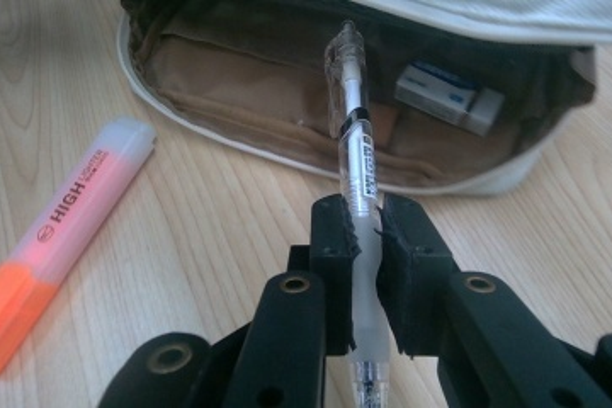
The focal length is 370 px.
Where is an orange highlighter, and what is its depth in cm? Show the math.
Location: (58, 243)
Edges: (27, 230), (75, 263)
Apparent size = √((75 − 27)² + (263 − 230)²) = 58 px
Physical size ≈ 2.4 cm
Depth = focal length × physical size / apparent size = 370 × 2.4 / 58 = 15.3 cm
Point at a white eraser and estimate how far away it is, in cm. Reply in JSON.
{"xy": [447, 96], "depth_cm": 15.4}
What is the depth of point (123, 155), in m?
0.170
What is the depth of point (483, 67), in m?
0.167
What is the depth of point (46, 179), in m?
0.184
